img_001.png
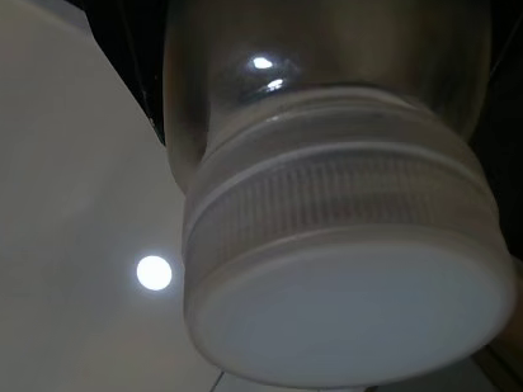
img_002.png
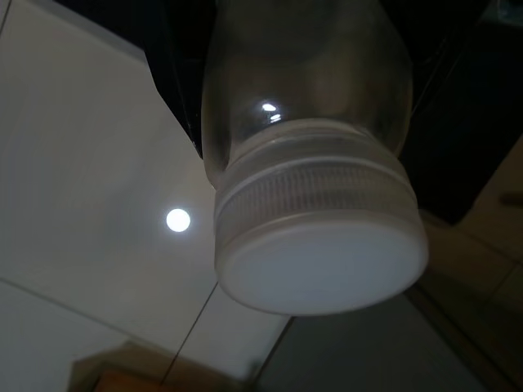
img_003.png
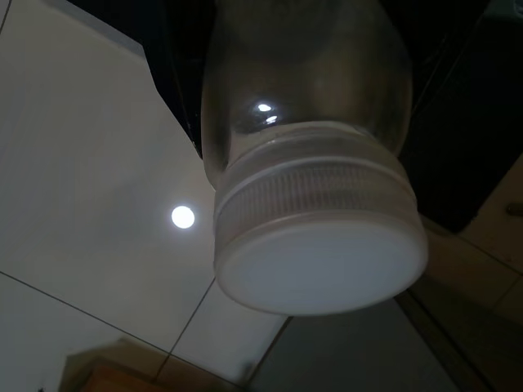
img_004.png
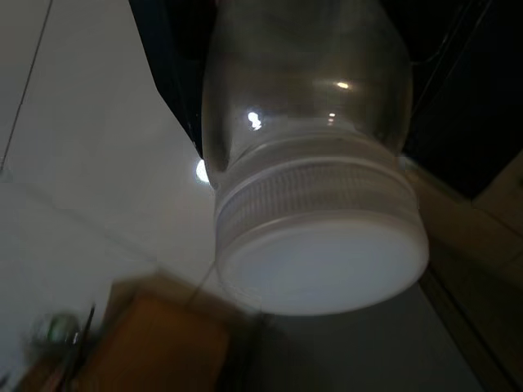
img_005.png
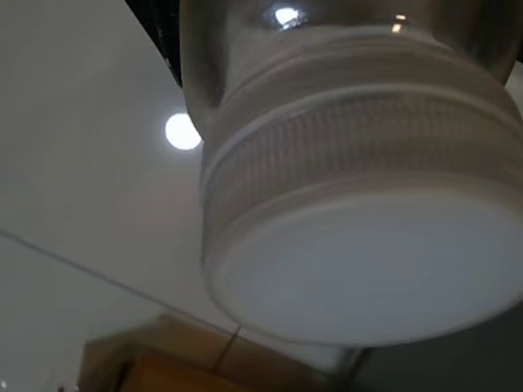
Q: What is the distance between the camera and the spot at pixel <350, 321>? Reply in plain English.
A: That's 7.6cm.
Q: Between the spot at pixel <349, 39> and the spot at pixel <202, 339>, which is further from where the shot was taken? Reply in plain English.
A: The spot at pixel <202, 339> is the farther one.
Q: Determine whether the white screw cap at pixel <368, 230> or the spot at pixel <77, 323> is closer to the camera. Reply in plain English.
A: the white screw cap at pixel <368, 230>
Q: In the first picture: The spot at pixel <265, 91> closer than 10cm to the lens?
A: yep
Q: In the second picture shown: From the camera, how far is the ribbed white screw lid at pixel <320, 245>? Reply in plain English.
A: Looks like 6.1cm.
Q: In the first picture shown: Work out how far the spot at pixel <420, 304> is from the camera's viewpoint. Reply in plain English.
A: 6.6cm.
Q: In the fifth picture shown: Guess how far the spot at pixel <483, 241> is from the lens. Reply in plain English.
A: 6.2cm or so.
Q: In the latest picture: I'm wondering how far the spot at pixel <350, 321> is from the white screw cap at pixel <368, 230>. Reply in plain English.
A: Close to 2.1cm.
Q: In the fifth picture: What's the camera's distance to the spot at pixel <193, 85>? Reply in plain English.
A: Somewhere near 7.5cm.
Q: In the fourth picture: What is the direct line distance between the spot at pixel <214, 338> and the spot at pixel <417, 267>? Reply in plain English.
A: Straight line: 90.3cm.
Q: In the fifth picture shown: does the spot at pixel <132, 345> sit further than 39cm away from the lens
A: yep
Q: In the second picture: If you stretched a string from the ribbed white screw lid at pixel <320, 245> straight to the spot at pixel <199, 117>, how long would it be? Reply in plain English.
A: It comes to 4.4cm.
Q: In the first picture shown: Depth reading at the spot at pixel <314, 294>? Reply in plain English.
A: Depth: 6.3cm.
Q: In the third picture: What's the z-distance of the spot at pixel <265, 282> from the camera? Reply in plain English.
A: 7.0cm from the camera.
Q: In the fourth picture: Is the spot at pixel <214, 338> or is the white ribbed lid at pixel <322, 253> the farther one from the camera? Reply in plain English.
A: Farther: the spot at pixel <214, 338>
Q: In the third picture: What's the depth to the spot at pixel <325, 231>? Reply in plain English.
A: Looks like 5.9cm.
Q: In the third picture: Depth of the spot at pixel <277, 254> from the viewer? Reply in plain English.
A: 6.3cm or so.
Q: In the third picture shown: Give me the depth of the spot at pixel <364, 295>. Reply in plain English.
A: Roughly 7.6cm.
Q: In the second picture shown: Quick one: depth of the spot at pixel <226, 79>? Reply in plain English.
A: It's 7.3cm away.
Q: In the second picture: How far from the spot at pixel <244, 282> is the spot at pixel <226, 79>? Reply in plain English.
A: Approximately 4.4cm.
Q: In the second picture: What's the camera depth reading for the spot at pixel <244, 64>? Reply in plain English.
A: I'd estimate 7.1cm.
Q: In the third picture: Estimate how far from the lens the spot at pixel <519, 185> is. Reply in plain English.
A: Depth: 90.2cm.
